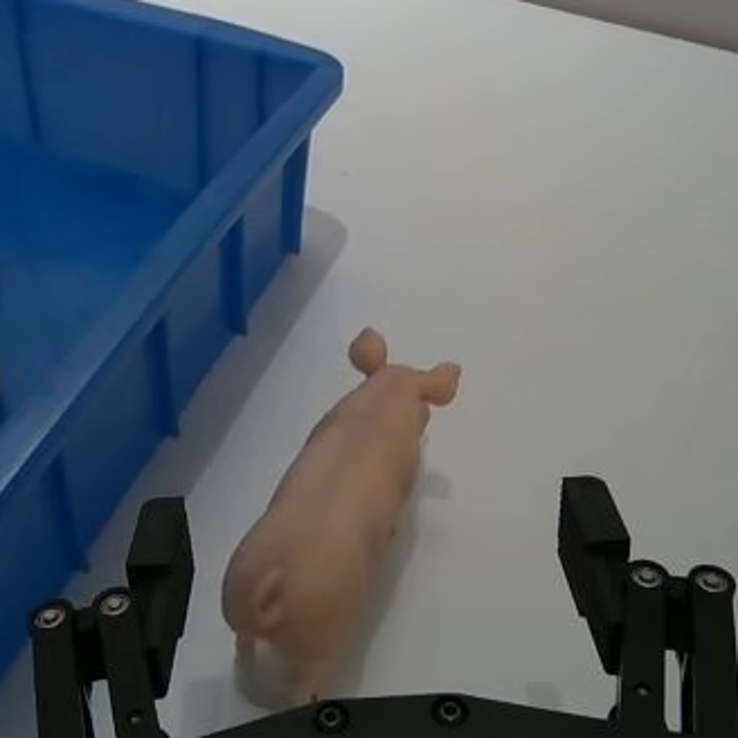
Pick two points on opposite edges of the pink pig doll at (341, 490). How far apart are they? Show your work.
Real size ~ 9.0 cm
Endpoints: (257, 700), (394, 362)
Apparent size = sqrt((394 - 257)**2 + (700 - 362)**2) = 365 px
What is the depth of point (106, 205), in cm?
33.7
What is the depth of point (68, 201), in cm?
33.6
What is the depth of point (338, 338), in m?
0.302
